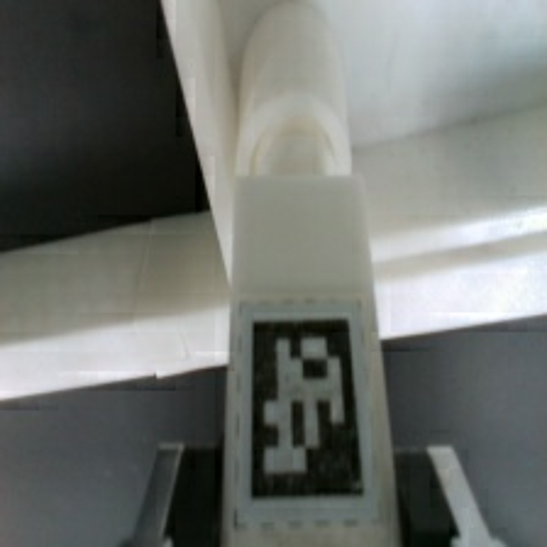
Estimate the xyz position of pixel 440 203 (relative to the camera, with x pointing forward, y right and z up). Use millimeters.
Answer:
(124, 52, 12)

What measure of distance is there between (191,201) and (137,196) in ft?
0.068

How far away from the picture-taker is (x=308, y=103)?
0.101 metres

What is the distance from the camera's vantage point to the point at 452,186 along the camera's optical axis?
12.6 cm

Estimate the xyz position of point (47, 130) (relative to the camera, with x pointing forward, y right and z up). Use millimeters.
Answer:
(139, -82, 28)

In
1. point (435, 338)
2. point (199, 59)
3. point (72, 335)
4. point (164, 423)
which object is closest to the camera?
point (199, 59)

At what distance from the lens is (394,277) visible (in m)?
0.129

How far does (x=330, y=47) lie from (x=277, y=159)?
0.028 metres

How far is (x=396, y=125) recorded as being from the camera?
5.33 inches

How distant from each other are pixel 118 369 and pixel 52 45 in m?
0.069

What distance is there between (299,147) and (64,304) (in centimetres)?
10.1

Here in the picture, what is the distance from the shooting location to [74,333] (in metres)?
0.143

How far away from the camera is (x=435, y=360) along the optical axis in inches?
7.96

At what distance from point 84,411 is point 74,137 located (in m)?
0.120

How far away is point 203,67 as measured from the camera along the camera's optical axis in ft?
0.325

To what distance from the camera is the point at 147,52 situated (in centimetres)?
12.5

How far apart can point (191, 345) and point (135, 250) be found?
0.032 metres

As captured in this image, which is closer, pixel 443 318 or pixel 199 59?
pixel 199 59

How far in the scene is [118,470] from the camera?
0.854 feet

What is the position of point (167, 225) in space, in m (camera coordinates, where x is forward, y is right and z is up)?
(0.154, -0.044, 0.010)

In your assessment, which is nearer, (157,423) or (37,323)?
(37,323)

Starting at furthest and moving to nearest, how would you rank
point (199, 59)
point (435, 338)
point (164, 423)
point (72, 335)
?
point (164, 423), point (435, 338), point (72, 335), point (199, 59)
